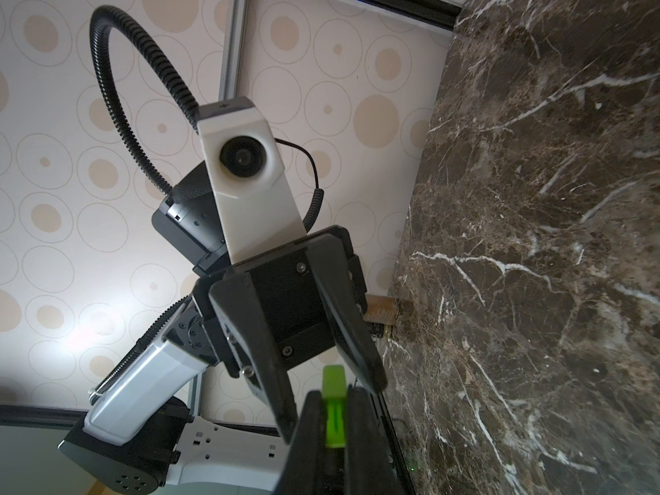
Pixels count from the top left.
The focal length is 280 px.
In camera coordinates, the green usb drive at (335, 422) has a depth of 0.087 m.
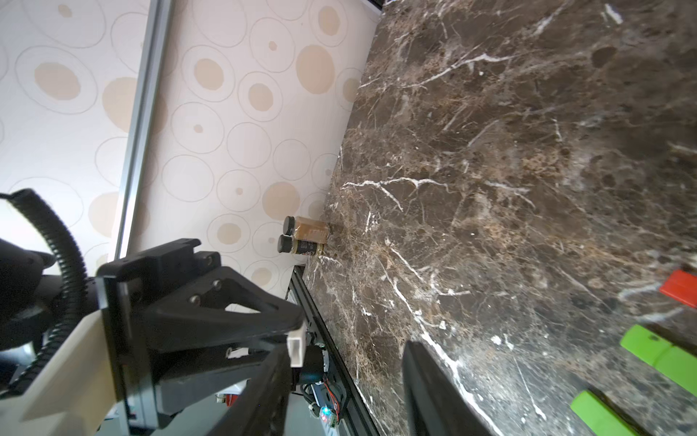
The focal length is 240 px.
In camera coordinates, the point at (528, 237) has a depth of 0.238 m.
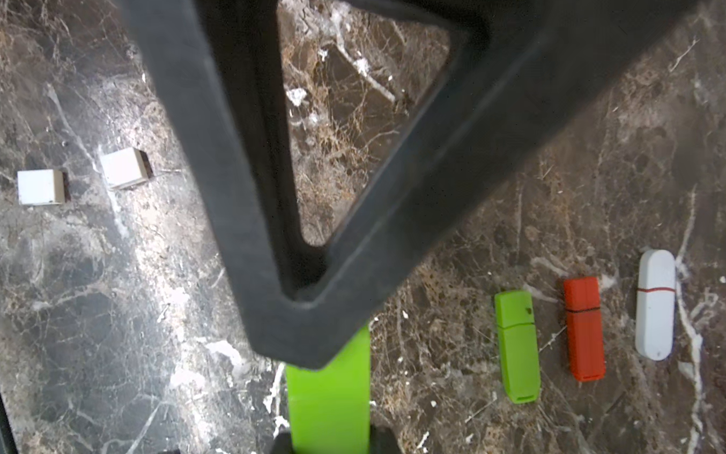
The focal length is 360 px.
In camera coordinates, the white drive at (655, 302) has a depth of 0.221 m.
